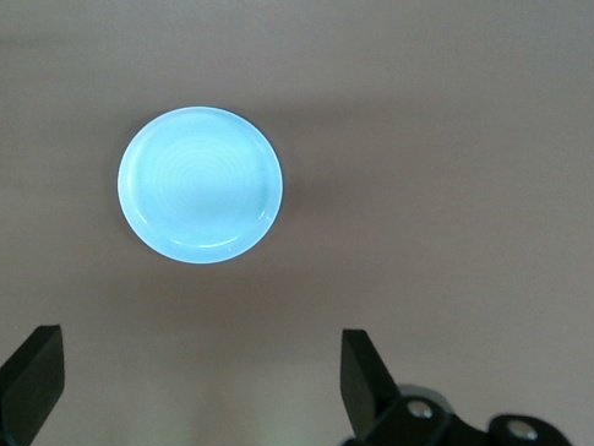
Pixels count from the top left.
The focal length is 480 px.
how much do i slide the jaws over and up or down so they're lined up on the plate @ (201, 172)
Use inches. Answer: You'd go 1.1 inches to the left and 0.4 inches up.
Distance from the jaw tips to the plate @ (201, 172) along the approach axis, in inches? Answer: I'd say 15.2 inches.
